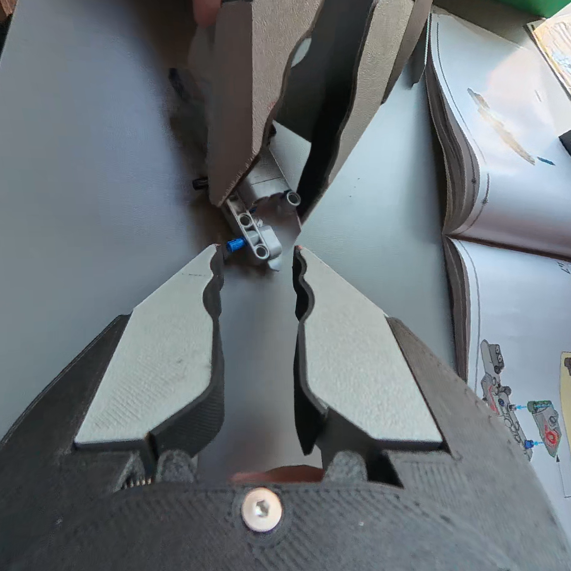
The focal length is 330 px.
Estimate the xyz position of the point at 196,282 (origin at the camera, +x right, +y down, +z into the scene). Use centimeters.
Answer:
(-3.0, -0.1, 10.6)

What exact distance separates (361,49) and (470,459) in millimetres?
142

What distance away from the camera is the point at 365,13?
13.0cm

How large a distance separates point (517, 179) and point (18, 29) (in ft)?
0.879

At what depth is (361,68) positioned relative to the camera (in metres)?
0.136

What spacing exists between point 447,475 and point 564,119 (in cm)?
35.6

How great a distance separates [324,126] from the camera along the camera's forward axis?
14.9cm

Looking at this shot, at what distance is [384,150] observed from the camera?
20.9 cm

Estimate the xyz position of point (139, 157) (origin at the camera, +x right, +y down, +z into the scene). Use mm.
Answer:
(-69, -59, 148)

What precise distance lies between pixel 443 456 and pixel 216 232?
0.123m

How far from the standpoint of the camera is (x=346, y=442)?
0.067 m

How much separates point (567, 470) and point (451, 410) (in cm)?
19.3

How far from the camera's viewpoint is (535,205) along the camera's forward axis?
0.209 m

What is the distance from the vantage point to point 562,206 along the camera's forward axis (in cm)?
21.8

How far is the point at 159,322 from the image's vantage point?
0.089m

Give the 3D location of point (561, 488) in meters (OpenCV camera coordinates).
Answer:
(0.147, 0.110, 0.197)

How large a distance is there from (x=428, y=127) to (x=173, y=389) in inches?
9.29

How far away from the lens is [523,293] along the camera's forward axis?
0.207 meters
